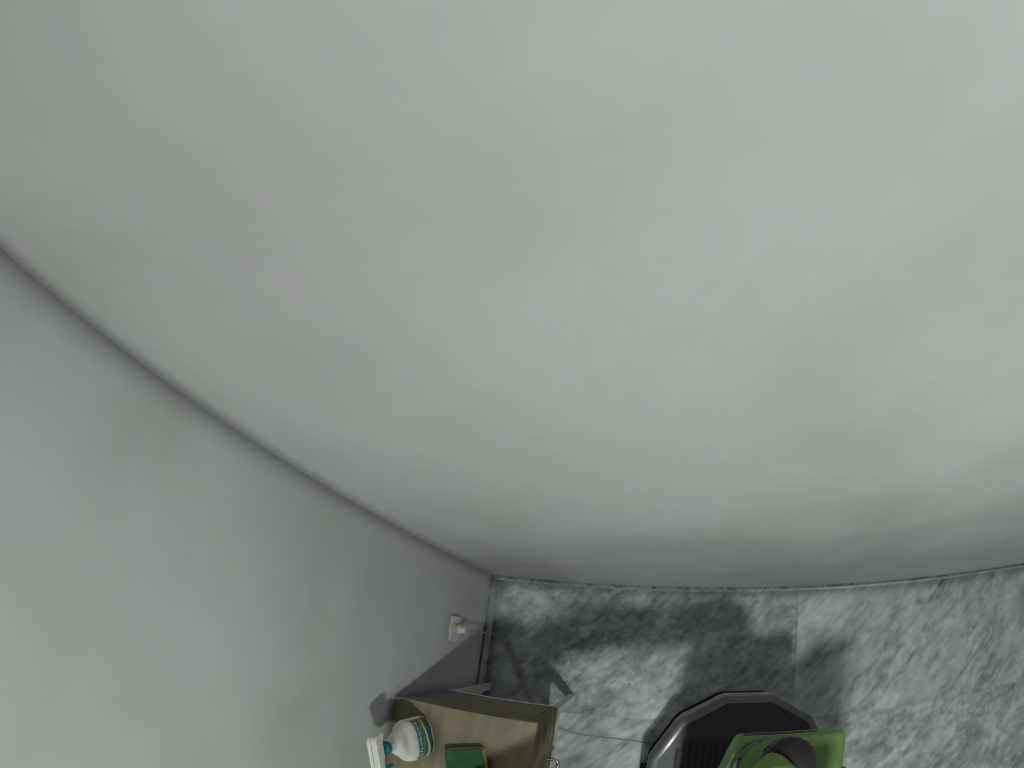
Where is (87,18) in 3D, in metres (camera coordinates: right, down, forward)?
(-0.215, -0.185, 0.151)

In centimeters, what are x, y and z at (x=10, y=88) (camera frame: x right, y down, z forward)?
(-31.7, -18.7, 17.6)

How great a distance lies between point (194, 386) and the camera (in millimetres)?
572

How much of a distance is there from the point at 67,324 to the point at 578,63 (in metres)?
0.576

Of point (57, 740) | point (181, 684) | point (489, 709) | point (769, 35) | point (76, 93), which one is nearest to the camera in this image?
point (769, 35)

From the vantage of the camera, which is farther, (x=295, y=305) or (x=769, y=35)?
(x=295, y=305)

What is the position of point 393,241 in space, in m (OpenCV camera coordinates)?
(-0.072, -0.087, 0.303)

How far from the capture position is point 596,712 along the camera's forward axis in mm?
1643

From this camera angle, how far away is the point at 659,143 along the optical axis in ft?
0.708

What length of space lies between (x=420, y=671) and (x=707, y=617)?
42.69 inches

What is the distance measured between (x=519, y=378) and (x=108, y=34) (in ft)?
1.281

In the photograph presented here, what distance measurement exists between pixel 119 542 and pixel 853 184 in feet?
2.505

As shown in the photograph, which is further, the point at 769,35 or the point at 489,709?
the point at 489,709

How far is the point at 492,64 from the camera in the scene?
0.191 m

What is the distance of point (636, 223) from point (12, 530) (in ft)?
2.082

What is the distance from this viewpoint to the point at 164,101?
207 millimetres

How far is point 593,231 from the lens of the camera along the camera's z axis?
0.275 metres

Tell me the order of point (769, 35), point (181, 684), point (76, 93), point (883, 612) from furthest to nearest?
point (883, 612) → point (181, 684) → point (76, 93) → point (769, 35)

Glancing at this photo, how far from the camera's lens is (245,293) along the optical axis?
371 mm

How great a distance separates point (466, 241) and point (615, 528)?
750mm

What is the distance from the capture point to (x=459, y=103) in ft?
0.691

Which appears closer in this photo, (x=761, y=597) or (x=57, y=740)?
(x=57, y=740)

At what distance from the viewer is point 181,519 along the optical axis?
1.927ft
